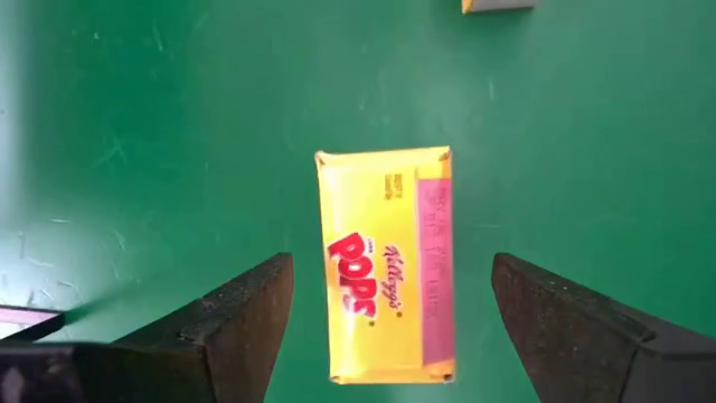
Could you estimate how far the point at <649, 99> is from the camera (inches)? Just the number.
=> 8.3
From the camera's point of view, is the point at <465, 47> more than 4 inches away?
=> yep
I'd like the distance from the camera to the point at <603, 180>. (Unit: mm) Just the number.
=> 217
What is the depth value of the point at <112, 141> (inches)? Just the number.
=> 9.5
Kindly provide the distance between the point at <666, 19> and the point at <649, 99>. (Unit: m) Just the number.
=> 0.045
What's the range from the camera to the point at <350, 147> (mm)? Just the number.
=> 228
